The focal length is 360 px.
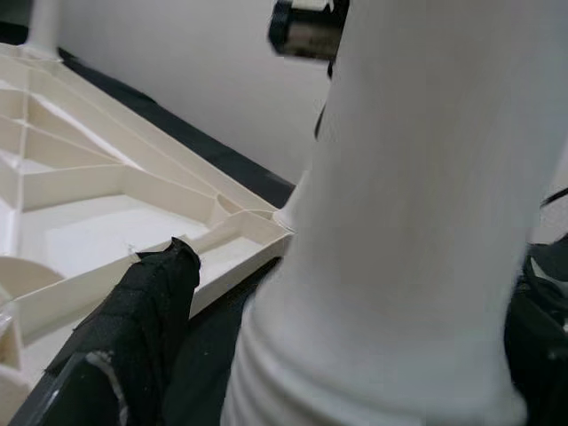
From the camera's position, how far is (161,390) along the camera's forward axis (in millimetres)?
72

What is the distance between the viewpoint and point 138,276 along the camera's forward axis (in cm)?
7.8

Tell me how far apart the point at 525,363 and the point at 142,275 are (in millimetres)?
77

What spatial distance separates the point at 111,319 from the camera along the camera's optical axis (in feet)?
0.208

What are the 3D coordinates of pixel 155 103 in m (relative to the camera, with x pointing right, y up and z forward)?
(-0.265, 0.226, 0.739)

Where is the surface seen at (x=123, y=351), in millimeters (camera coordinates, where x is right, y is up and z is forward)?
(-27, -23, 60)

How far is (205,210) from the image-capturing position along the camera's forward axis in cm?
37.1

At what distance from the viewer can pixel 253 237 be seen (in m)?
0.387

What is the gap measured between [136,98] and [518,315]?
0.767 metres

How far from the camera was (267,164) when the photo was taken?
2.382 feet

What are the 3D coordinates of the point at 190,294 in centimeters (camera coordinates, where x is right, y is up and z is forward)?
(-2.5, -2.0, 9.4)

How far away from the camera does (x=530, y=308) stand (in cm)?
7.1

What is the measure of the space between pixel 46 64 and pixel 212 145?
286 mm

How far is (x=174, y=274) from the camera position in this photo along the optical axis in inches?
3.31

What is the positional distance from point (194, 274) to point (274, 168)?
636 millimetres

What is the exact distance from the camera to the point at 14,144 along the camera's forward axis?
325 mm

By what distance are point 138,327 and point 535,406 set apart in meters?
0.072
